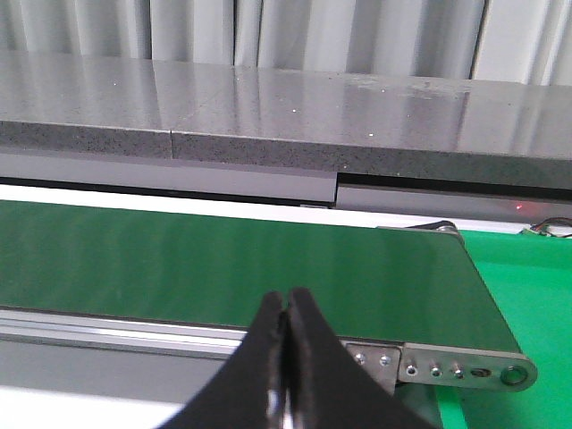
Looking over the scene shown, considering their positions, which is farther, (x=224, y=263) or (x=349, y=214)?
(x=349, y=214)

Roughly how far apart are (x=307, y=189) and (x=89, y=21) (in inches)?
33.12

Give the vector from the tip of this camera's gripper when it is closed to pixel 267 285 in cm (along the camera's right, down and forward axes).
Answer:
(-1.4, 2.8, 20.9)

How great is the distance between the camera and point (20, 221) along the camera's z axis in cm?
39.4

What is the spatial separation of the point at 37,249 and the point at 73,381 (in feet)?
0.348

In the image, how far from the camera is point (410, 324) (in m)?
0.293

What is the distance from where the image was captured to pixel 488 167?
555mm

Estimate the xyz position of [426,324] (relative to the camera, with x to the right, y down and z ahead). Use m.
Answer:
(0.095, 0.080, 0.293)

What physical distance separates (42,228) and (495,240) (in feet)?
1.487

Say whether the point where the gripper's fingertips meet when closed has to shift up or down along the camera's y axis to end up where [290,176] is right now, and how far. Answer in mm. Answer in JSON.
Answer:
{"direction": "up", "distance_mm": 69}

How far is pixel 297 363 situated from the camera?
0.085 m

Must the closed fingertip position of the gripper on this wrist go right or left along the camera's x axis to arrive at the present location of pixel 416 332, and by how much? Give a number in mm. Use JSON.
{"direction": "right", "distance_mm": 84}

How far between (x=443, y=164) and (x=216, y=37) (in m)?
0.726

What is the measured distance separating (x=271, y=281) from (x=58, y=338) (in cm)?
14.8

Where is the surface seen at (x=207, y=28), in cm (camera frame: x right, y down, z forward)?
(-18.2, -42.6, 107.2)

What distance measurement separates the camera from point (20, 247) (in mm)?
357

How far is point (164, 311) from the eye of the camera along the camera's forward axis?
295 millimetres

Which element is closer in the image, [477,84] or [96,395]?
[96,395]

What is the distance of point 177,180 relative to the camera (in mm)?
609

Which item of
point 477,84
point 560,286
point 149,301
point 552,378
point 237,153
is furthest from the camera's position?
point 477,84

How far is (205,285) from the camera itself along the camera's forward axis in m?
0.322

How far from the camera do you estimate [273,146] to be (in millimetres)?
567

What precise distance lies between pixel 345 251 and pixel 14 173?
507mm

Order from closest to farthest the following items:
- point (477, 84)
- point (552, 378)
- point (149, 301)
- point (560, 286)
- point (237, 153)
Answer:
point (149, 301) < point (552, 378) < point (560, 286) < point (237, 153) < point (477, 84)

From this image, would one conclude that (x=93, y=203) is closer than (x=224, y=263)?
No

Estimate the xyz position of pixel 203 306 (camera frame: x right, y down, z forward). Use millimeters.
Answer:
(-54, 70, 301)

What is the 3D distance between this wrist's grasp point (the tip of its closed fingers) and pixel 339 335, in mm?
175
